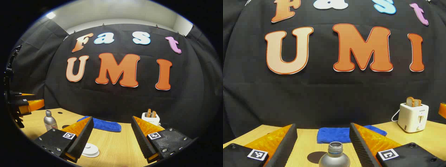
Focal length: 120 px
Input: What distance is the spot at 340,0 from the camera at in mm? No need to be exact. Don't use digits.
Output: five hundred eighty millimetres
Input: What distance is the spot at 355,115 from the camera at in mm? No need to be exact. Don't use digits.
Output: six hundred twenty-one millimetres
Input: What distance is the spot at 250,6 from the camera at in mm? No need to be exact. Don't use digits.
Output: four hundred ninety-four millimetres
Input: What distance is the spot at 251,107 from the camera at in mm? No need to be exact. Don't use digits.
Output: five hundred forty millimetres
